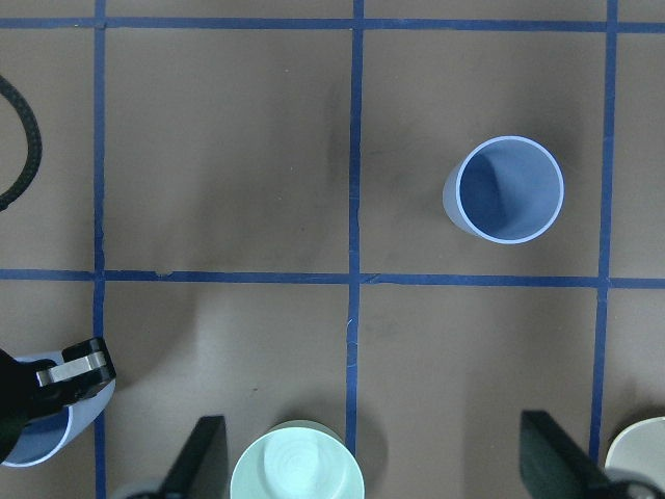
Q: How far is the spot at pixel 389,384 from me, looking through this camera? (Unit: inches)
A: I'd estimate 18.4 inches.
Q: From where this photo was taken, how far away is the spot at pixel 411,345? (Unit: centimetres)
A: Approximately 46.4 centimetres.
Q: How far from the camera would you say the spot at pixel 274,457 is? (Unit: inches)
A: Roughly 18.4 inches.
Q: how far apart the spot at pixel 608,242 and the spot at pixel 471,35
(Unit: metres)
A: 0.233 metres or so.
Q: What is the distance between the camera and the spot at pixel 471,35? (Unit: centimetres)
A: 44.7 centimetres.
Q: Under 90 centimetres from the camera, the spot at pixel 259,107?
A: yes
